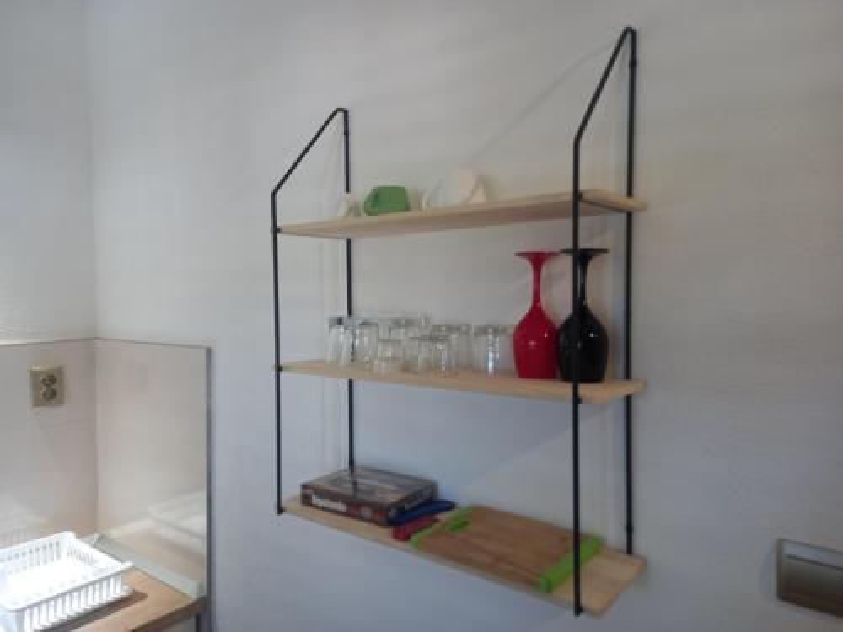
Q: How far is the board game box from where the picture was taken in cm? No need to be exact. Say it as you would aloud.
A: One hundred sixty-four centimetres
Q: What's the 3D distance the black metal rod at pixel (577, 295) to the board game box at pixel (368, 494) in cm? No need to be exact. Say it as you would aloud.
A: Sixty-one centimetres
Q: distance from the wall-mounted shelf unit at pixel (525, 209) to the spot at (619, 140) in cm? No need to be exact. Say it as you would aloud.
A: Twenty-three centimetres
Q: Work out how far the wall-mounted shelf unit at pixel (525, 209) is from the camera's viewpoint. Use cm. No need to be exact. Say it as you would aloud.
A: One hundred thirty-seven centimetres
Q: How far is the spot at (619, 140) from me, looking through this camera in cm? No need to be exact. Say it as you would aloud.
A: One hundred forty-five centimetres
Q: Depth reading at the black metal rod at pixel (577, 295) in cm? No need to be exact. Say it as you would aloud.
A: One hundred thirty-four centimetres
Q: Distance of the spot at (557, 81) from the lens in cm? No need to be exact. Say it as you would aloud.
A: One hundred fifty-two centimetres
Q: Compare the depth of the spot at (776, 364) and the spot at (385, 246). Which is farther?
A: The spot at (385, 246)
